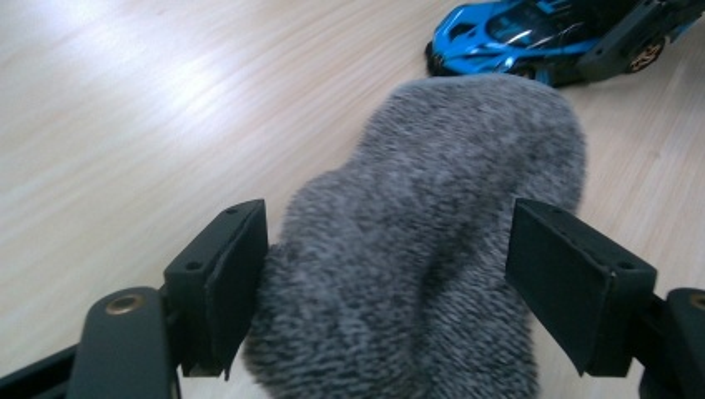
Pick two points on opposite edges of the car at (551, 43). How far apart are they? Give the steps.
Real span: about 13.4 cm
Opposite edges: (428, 43), (665, 43)
Span in the image = 665 - 428 = 237 px
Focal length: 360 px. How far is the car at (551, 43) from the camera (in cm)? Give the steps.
Depth = focal length * real span / span in the image = 360 * 13.4 / 237 = 20.4 cm
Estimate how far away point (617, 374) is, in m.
0.068
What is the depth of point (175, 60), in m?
0.230
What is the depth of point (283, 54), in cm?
23.5
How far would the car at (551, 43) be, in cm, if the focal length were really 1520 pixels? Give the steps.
Depth = focal length * real span / span in the image = 1520 * 13.4 / 237 = 85.9 cm
